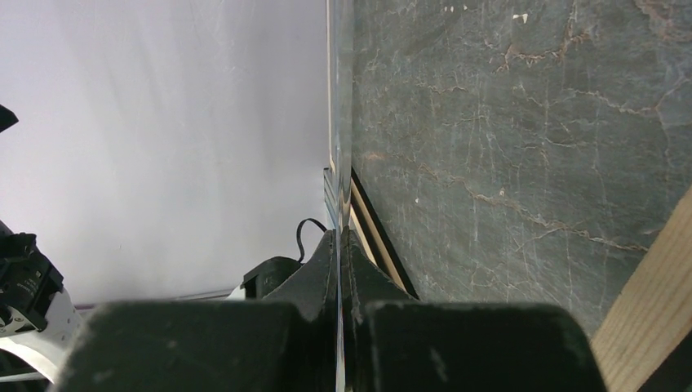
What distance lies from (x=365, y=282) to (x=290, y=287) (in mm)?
18

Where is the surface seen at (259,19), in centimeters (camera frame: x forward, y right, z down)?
(58.2, -14.1, -29.5)

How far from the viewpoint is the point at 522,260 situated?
0.16 m

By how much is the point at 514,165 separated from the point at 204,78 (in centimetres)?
58.5

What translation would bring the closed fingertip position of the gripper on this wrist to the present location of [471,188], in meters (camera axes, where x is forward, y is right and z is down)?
(0.043, 0.071, -0.022)

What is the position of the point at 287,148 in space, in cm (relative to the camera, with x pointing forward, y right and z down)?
(69.4, -11.1, -9.6)

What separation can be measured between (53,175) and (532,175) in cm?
78.2

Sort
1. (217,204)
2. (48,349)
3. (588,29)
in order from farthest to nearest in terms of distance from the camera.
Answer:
(217,204) → (48,349) → (588,29)

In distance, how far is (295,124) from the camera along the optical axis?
0.68 metres

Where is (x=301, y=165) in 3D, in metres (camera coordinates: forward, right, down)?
(0.717, -0.087, -0.065)

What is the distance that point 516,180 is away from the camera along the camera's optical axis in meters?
0.16

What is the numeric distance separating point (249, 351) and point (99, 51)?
701mm

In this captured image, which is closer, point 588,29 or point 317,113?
point 588,29

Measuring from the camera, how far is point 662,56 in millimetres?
93

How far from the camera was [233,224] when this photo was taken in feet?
2.46

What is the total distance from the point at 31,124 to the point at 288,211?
0.47 meters

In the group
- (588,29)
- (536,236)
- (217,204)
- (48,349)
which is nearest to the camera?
(588,29)

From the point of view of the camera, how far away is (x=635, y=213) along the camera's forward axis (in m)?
0.10

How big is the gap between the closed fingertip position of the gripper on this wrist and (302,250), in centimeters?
67.7

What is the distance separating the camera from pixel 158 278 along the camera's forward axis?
0.78 m

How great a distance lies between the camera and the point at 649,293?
83 mm

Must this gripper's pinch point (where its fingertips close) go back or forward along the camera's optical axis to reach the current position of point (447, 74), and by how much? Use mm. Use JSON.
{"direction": "forward", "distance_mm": 53}

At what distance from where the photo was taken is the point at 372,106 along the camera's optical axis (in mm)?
354

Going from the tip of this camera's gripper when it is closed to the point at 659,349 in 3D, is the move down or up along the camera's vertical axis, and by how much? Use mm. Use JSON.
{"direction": "down", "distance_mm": 19}

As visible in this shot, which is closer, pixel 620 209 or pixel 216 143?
pixel 620 209

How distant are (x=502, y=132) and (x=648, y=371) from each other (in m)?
0.10

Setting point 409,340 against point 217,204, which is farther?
point 217,204
